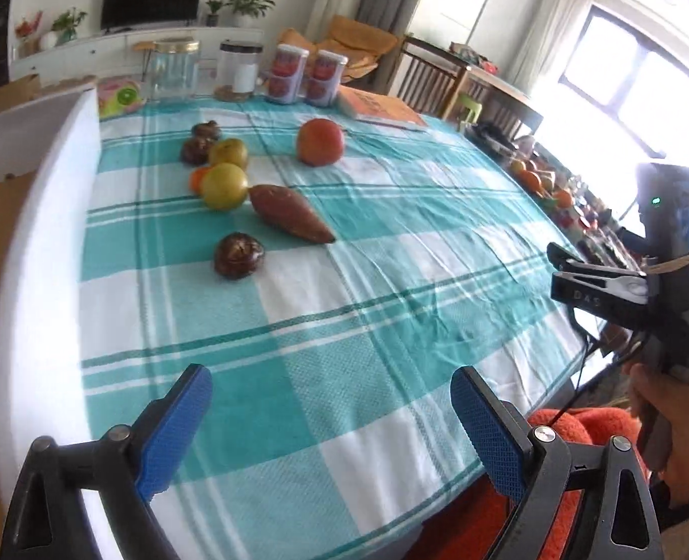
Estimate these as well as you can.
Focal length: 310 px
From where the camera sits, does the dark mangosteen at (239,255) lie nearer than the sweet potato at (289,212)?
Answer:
yes
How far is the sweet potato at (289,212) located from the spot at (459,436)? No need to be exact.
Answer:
~25 centimetres
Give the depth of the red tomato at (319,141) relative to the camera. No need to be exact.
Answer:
It's 38 centimetres away.
